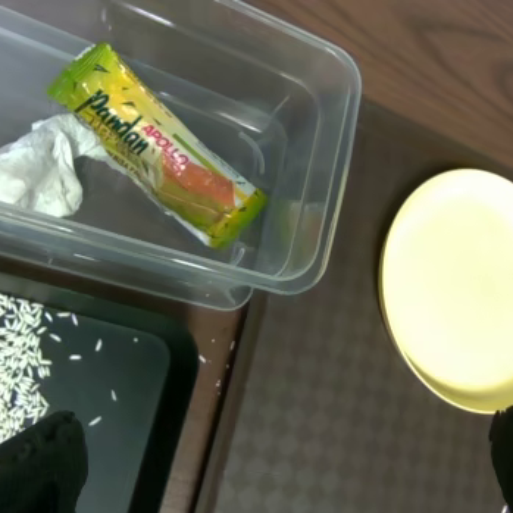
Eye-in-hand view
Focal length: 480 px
Compared with the fingertips, the white tissue sits off to the side by 13 cm left.
Compared with the fingertips, the black tray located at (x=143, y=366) sits off to the side by 9 cm left.
Compared with the fingertips, the green-and-yellow wrapper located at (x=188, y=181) sits off to the side by 6 cm left.
Compared with the fingertips, the yellow plate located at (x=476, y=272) sits off to the side by 15 cm right.
Depth-wise, along the approach, the black tray lies in front of the fingers by 16 cm.
